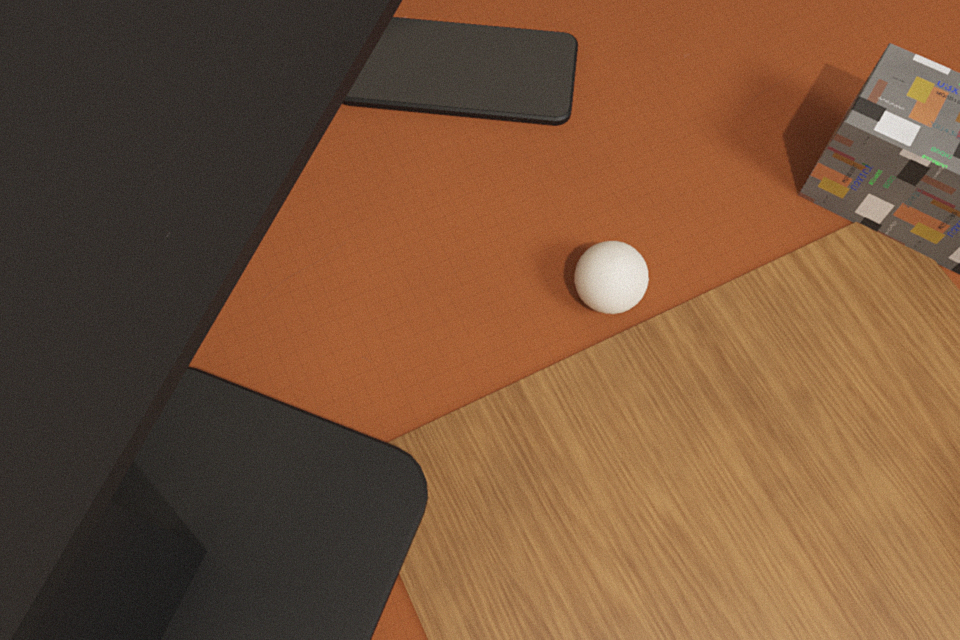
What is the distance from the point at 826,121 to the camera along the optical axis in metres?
0.520

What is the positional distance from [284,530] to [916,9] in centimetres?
53.1

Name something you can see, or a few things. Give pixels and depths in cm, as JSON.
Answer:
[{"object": "phone", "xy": [470, 72], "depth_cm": 52.8}]

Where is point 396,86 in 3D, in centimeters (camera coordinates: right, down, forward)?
(-5.4, -15.0, 52.3)

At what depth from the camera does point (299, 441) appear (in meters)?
0.421

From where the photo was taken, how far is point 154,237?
24.8 cm

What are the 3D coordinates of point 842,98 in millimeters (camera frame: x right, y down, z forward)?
(235, -143, 527)

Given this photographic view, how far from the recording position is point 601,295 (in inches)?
17.15

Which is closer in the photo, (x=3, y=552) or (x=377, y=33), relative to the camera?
(x=3, y=552)

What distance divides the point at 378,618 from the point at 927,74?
15.97 inches

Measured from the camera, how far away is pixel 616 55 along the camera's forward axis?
544mm

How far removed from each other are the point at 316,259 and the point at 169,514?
6.41 inches

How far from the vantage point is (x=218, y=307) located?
30.3 cm

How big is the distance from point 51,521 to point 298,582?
0.164 m

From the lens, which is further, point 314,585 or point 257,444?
point 257,444

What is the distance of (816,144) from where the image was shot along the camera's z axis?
1.680 feet

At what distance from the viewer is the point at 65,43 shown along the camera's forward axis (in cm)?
18.8

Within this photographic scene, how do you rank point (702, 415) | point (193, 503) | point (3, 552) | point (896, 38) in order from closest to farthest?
point (3, 552) < point (193, 503) < point (702, 415) < point (896, 38)
